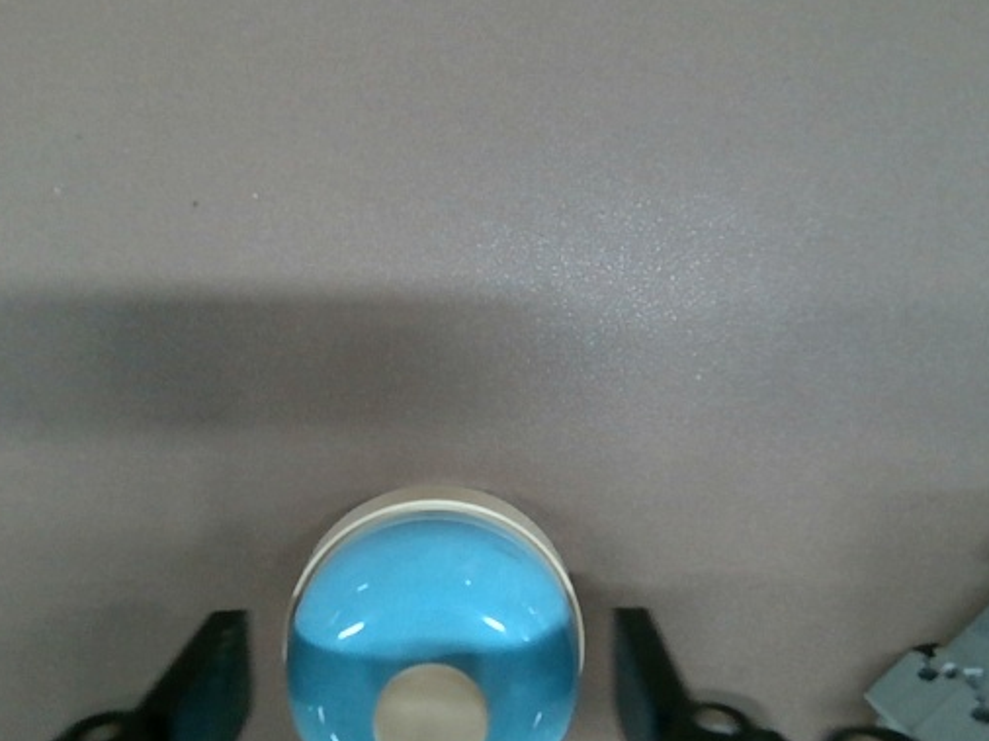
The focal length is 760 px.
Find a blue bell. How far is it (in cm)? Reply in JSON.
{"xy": [432, 673], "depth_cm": 12.7}
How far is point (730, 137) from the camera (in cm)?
16.3
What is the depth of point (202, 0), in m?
0.16
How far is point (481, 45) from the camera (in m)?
0.16
